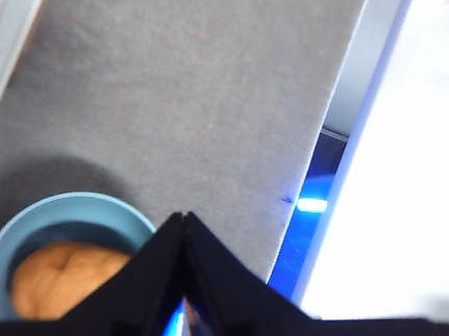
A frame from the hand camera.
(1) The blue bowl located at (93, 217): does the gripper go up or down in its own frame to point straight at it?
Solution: down
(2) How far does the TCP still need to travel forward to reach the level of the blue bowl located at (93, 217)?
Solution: ~0.18 meters
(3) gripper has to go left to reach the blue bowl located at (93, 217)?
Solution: yes
